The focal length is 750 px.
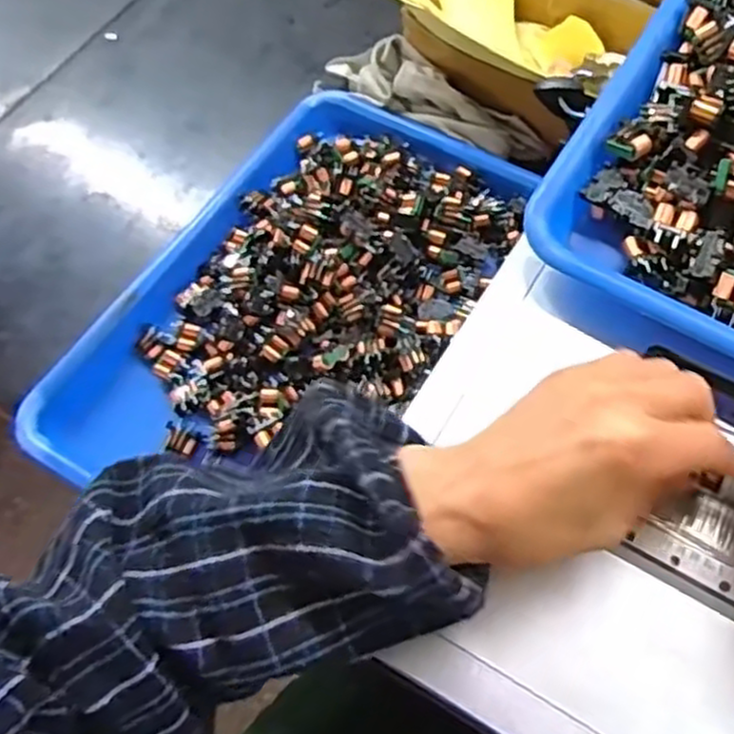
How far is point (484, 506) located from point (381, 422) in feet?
0.239

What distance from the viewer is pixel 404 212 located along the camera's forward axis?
51.1 cm

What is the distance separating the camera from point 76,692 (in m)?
0.259

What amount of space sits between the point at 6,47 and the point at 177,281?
0.337 meters

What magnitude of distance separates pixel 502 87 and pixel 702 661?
406 mm

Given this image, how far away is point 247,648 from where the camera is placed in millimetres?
263

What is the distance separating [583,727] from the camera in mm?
272

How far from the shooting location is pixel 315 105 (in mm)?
574

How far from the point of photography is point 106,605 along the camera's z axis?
260mm

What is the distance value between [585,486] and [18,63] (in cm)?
64.6

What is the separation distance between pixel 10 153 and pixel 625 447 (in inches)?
22.07

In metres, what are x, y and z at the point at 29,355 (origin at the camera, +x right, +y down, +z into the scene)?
(-0.226, -0.010, 0.550)

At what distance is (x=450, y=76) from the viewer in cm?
54.0

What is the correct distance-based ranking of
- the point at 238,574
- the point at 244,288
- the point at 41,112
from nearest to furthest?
the point at 238,574 < the point at 244,288 < the point at 41,112

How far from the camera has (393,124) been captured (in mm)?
578

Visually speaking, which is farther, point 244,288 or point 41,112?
point 41,112

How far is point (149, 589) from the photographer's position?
0.906 feet

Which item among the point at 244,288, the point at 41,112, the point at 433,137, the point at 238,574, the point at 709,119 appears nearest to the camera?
the point at 238,574

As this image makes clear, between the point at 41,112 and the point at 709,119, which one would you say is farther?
the point at 41,112

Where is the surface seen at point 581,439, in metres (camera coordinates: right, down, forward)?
(0.074, 0.025, 0.249)

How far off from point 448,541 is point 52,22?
64.7cm

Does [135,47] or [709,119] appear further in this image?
[135,47]

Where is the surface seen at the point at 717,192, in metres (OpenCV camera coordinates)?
(0.160, -0.080, 0.322)
